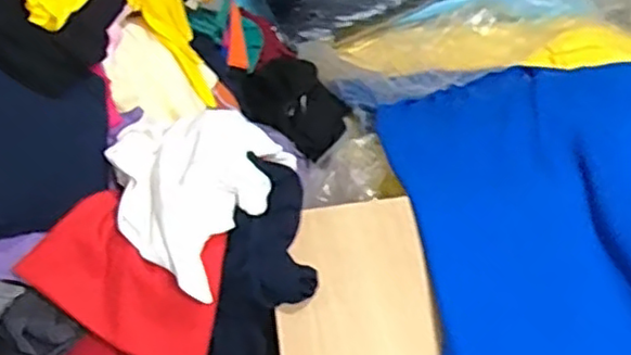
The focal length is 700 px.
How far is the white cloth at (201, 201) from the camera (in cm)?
103.6
